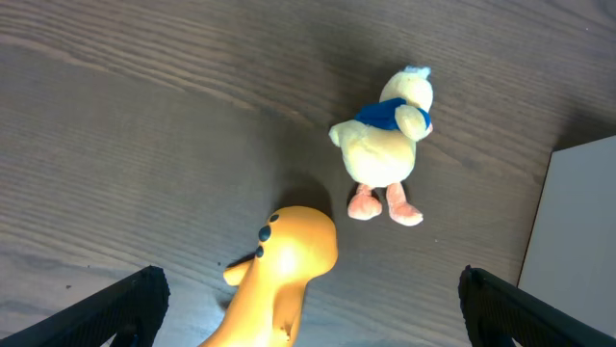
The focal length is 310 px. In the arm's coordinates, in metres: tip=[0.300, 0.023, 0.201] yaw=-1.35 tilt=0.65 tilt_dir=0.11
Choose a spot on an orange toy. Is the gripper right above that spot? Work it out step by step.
Orange toy: at (295, 255)
Spot straight below the gripper: (293, 253)
Error right in the picture ~ 0.003 m
Error up in the picture ~ -0.002 m
Picture right, in the arm's axes = (cos(yaw), sin(yaw)) = (cos(-1.35), sin(-1.35)) = (0.219, -0.976)
Picture up, in the arm's axes = (-sin(yaw), cos(yaw)) = (0.976, 0.219)
Move = error right * picture right + error up * picture up = 0.003 * (0.219, -0.976) + (-0.002) * (0.976, 0.219) = (-0.001, -0.003) m
Goal = tip + move = (0.300, 0.023) + (-0.001, -0.003) = (0.299, 0.020) m
Distance to move = sqrt((-0.001)**2 + (-0.003)**2) = 0.003 m
Lined up (within 0.02 m)? 0.003 < 0.02, so yes
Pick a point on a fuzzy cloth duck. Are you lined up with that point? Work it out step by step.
Fuzzy cloth duck: at (377, 138)
Spot straight below the gripper: (293, 253)
Error right in the picture ~ 0.069 m
Error up in the picture ~ 0.093 m
Picture right, in the arm's axes = (cos(yaw), sin(yaw)) = (cos(-1.35), sin(-1.35)) = (0.219, -0.976)
Picture up, in the arm's axes = (-sin(yaw), cos(yaw)) = (0.976, 0.219)
Move = error right * picture right + error up * picture up = 0.069 * (0.219, -0.976) + 0.093 * (0.976, 0.219) = (0.106, -0.047) m
Goal = tip + move = (0.300, 0.023) + (0.106, -0.047) = (0.406, -0.024) m
Distance to move = sqrt(0.106**2 + (-0.047)**2) = 0.116 m
Lined up (within 0.02 m)? 0.116 >= 0.02, so no
